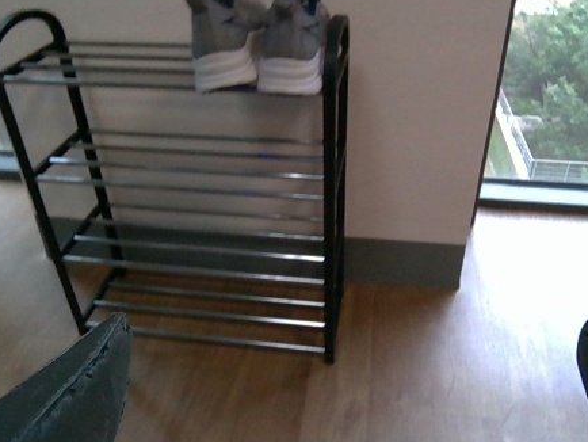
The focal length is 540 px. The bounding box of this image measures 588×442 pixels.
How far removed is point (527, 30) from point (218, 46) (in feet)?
2.555

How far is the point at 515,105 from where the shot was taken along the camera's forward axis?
49.43 inches

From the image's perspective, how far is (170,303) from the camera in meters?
1.084

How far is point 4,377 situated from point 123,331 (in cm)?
104.3

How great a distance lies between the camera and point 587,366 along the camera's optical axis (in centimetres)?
9.5

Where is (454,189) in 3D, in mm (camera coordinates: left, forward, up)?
(-273, 910, 54)

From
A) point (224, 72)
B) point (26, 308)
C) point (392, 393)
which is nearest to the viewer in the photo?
point (224, 72)

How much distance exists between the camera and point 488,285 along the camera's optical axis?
1.120 m

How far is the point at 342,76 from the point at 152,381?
0.591m

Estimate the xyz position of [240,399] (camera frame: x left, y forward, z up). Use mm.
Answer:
(87, 893, -292)

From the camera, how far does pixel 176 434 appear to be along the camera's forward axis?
2.770 feet

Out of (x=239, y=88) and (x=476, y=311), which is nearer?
(x=239, y=88)

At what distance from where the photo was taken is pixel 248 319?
39.88 inches

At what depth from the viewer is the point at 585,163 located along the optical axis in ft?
4.298

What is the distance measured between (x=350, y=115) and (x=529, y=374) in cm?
54.2

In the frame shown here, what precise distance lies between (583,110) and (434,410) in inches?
32.16

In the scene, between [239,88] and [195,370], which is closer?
[239,88]

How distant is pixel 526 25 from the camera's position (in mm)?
1140

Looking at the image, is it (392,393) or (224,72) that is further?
(392,393)

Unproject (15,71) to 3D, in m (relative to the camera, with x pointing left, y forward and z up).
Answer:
(0.412, 0.803, 0.222)

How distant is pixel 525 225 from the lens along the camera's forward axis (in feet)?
4.285

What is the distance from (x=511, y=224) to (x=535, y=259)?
0.468 ft

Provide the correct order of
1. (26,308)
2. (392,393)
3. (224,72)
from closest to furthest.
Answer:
(224,72), (392,393), (26,308)
